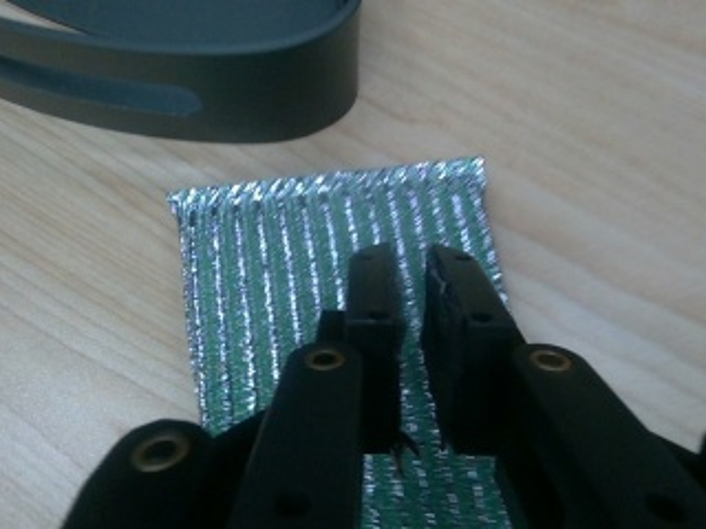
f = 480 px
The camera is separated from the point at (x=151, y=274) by 142mm.
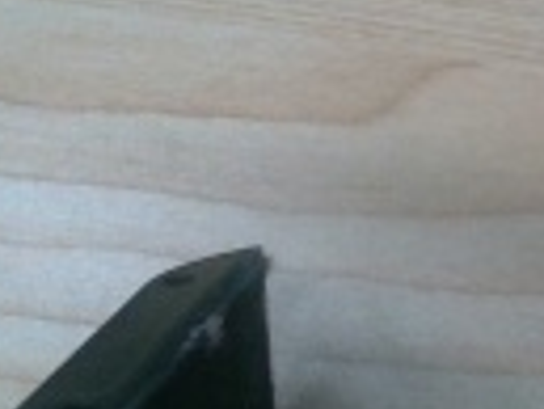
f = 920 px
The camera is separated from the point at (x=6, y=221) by 130mm.
